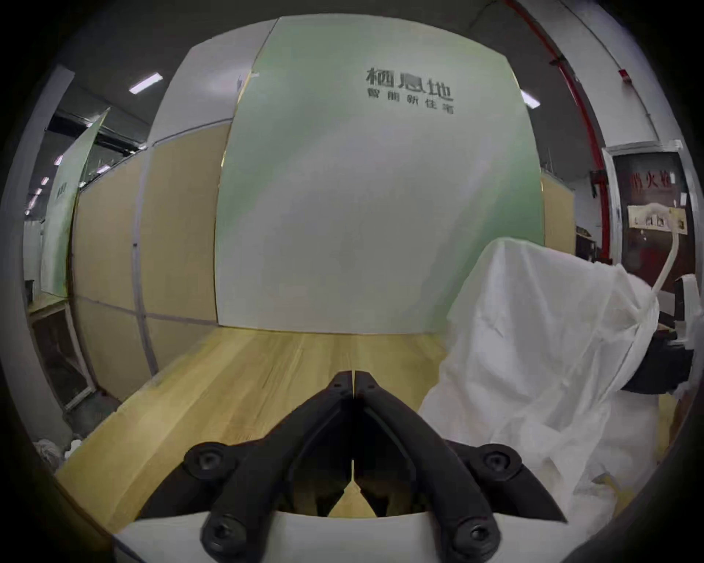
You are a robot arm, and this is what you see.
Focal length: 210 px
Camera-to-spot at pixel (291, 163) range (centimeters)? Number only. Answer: 49.2
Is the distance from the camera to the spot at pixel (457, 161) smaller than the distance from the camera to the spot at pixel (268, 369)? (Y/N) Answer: N
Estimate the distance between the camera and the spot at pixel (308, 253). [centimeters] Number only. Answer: 52.6
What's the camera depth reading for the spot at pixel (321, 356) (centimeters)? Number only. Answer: 47.9
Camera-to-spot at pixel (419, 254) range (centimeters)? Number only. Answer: 55.6
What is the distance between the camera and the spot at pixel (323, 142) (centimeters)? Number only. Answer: 49.3
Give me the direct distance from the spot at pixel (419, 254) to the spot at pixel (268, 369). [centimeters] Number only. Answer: 47.8
